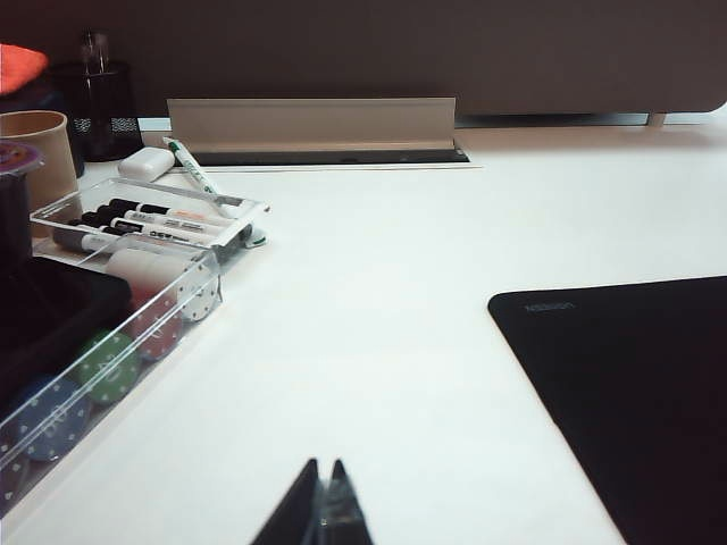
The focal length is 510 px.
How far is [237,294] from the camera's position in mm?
387

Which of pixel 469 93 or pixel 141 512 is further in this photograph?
pixel 469 93

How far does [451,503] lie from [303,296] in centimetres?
19.0

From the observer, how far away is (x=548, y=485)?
0.828ft

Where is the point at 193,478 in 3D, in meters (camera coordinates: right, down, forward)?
(-0.088, 0.100, 0.253)

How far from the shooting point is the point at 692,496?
0.804 feet

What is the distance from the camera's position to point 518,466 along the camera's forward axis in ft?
0.857

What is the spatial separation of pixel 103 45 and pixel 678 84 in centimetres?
75.4

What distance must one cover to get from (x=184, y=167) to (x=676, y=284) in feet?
1.593

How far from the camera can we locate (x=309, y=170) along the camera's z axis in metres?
0.601

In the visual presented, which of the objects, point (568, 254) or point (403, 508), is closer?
point (403, 508)

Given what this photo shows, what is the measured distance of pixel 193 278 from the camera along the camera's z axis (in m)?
0.340

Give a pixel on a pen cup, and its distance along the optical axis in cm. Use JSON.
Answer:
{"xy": [105, 109], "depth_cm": 60.0}

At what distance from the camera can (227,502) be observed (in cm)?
24.2

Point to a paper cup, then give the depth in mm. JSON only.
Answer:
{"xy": [35, 157], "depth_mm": 299}

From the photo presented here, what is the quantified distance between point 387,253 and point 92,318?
9.19 inches

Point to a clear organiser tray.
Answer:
[124, 307]

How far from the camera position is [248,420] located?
0.284 m

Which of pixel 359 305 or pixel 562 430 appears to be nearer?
pixel 562 430

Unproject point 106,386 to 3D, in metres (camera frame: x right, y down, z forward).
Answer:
(-0.145, 0.061, 0.281)
